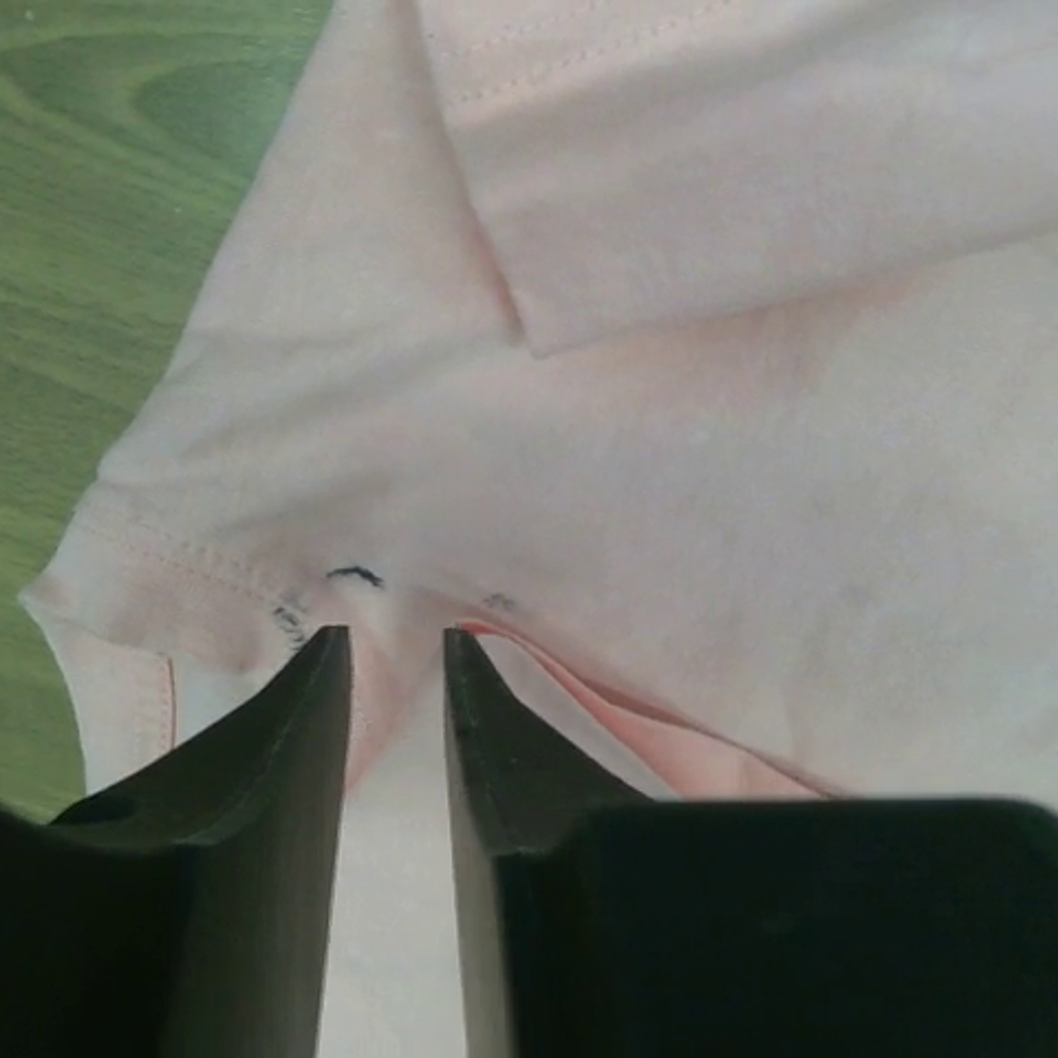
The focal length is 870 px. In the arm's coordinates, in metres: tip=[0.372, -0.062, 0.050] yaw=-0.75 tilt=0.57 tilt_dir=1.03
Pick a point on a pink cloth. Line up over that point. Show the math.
Pink cloth: at (794, 523)
Going straight down, the gripper lands at: (419, 587)
Offset right in the picture: about 0.071 m
Offset up in the picture: about 0.016 m
Picture right, in the arm's axes = (cos(yaw), sin(yaw)) = (cos(-0.75), sin(-0.75)) = (0.732, -0.682)
Picture up, in the arm's axes = (-sin(yaw), cos(yaw)) = (0.682, 0.732)
Move = offset right * picture right + offset up * picture up = 0.071 * (0.732, -0.682) + 0.016 * (0.682, 0.732) = (0.063, -0.037) m
New position = tip + move = (0.372, -0.062) + (0.063, -0.037) = (0.435, -0.099) m
Length of the move = sqrt(0.063^2 + (-0.037)^2) = 0.073 m
Lined up before moving (within 0.02 m)? 0.073 >= 0.02, so no
